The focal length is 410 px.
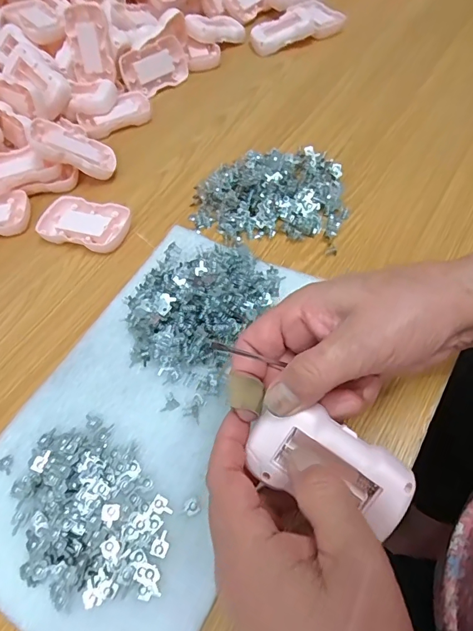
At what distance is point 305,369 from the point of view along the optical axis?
8.01 inches

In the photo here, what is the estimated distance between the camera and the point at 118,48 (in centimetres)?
53.2

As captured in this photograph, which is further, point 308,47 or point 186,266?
point 308,47

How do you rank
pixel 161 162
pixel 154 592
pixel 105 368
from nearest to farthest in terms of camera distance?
pixel 154 592
pixel 105 368
pixel 161 162

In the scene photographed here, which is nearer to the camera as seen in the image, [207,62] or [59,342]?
[59,342]

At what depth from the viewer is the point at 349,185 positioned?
0.427m

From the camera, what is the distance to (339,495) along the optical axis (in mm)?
182

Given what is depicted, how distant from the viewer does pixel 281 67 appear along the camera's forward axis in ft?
1.825

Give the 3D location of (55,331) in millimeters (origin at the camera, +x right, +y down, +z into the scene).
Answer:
(-155, 14, 355)

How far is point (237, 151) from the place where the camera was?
1.558 ft

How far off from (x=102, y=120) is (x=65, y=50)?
0.114 meters

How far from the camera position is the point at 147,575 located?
24.6 centimetres

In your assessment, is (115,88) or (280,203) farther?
(115,88)

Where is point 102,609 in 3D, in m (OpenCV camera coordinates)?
(-0.077, 0.169, 0.239)

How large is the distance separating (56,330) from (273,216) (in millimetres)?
223

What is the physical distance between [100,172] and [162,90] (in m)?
0.195

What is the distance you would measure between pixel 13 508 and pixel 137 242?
24.7 cm

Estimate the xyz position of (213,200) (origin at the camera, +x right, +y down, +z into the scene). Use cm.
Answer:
(-2.4, -11.8, 42.3)

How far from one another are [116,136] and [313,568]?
1.651ft

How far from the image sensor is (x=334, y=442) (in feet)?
0.712

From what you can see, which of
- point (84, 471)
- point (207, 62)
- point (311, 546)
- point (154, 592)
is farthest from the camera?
point (207, 62)

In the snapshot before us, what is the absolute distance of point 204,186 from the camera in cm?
44.1

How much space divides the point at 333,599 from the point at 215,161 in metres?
0.429
